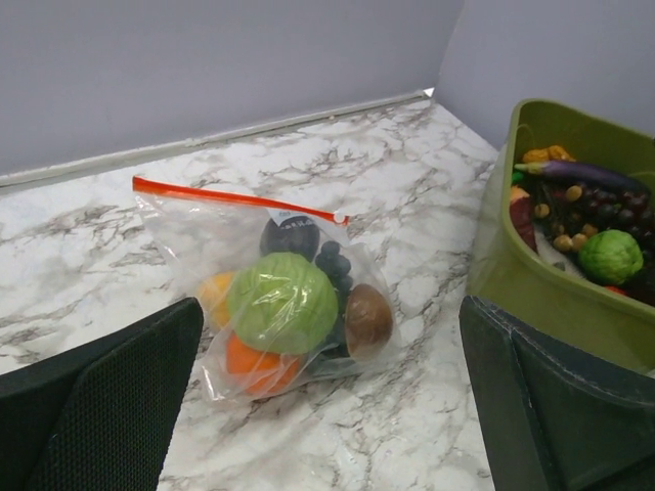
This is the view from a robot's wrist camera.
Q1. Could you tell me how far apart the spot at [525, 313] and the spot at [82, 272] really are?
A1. 496 millimeters

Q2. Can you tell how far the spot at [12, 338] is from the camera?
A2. 453 millimeters

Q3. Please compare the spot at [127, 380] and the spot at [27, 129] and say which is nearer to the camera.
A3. The spot at [127, 380]

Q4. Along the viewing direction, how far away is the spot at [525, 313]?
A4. 465 millimeters

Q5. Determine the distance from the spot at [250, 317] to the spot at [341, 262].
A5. 111 millimeters

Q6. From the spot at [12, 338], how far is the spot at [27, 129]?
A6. 280 millimeters

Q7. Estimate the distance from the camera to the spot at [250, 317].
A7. 370 millimeters

